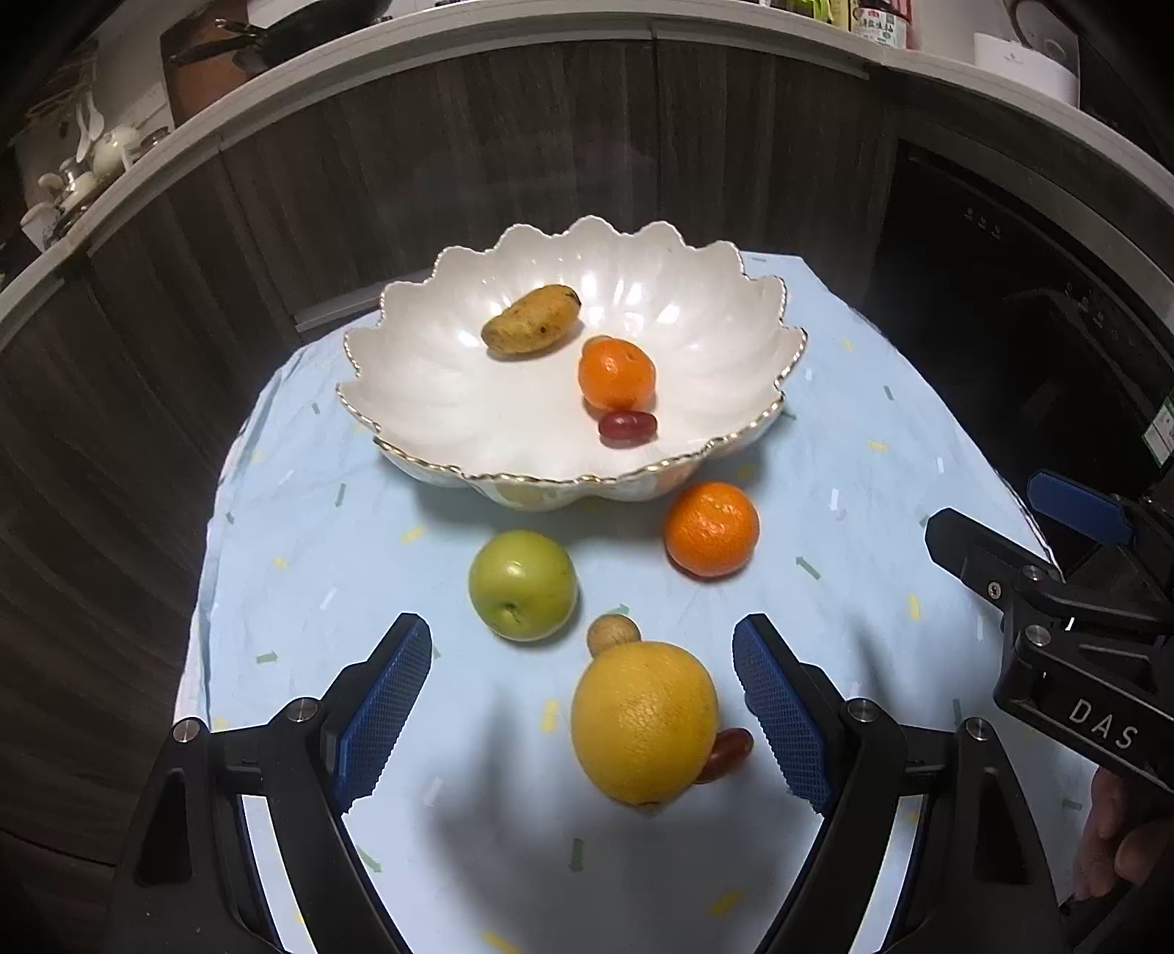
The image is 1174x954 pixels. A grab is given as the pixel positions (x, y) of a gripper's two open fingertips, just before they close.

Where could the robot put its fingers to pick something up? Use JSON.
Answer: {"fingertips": [[563, 404], [671, 401]]}

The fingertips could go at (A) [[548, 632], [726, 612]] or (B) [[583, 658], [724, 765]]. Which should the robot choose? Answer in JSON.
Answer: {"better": "B", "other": "slips"}

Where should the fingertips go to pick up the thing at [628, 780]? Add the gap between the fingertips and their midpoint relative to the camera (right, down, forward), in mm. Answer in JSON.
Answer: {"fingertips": [[553, 687], [731, 762]], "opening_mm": 76, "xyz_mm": [23, 87, 155]}

